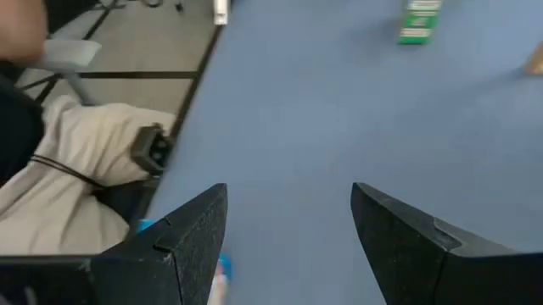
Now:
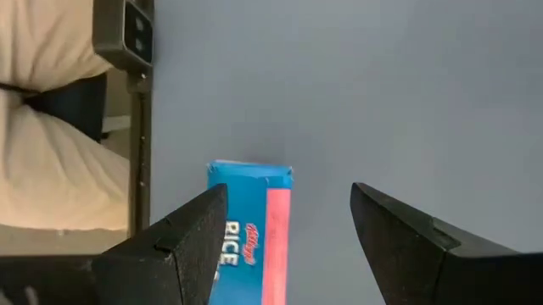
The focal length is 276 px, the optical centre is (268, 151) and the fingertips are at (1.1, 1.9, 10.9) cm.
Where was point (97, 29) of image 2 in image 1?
[136, 143]
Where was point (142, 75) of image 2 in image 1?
[155, 176]
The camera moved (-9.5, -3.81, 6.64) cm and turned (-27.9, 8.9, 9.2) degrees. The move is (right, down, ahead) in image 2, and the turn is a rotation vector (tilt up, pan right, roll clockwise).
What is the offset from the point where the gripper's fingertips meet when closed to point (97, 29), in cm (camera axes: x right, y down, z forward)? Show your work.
In image 1: (136, 143)
Lens distortion: small
With the camera's turn undone = (136, 143) rotated by (27.9, -8.9, -9.2) degrees = (43, 19)
Parallax in x = 43 - 97 = -54 px
Pixels from centre = 43 - 268 = -225 px
Depth = (focal length * move right - pixels from centre * move ahead) / parallax = (276 * (-9.5) - (-225) * 6.64) / (-54) = (-2622 - (-1494)) / (-54) = -1128 / (-54) = 20.9 cm
Right of the camera: about -13.1 cm
Down from the camera: about -9.4 cm
Offset = (right, down, depth) - fingertips = (-13.1, -9.4, 20.9) - (1.1, 1.9, 10.9) = (-14.2, -11.3, 10.0) cm
Is that point where the fingertips would close? no
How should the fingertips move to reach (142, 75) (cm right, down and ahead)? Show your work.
In image 1: (155, 176)
Lens distortion: small
With the camera's turn undone = (155, 176) rotated by (27.9, -8.9, -9.2) degrees = (86, 57)
Parallax in x = 86 - 142 = -56 px
Pixels from centre = 86 - 268 = -182 px
Depth = (focal length * move right - pixels from centre * move ahead) / parallax = (276 * (-9.5) - (-182) * 6.64) / (-56) = (-2622 - (-1208.48)) / (-56) = -1413.52 / (-56) = 25.2 cm
Right of the camera: about -11.7 cm
Down from the camera: about -6.9 cm
Offset = (right, down, depth) - fingertips = (-11.7, -6.9, 25.2) - (1.1, 1.9, 10.9) = (-12.8, -8.8, 14.3) cm
Is that point where the fingertips would close? no
